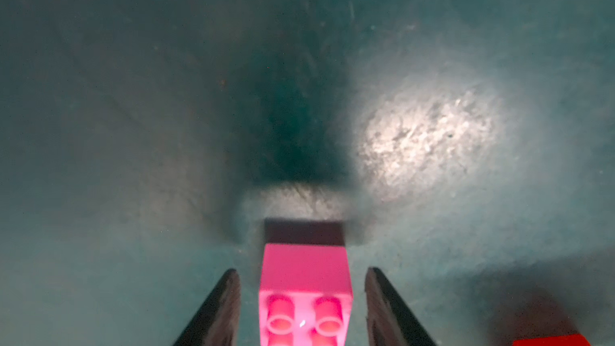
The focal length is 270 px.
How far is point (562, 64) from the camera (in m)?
0.07
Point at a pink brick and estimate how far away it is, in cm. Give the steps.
Pixel: (304, 295)
Endpoints: (259, 301), (351, 305)
Apparent span = sqrt((351 - 259)^2 + (305 - 301)^2) = 92 px
Physical span ≈ 3.0 cm
Depth = focal length * physical span / apparent span = 270 * 3.0 / 92 = 8.8 cm
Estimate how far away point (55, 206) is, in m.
0.10
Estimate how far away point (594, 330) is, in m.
0.12
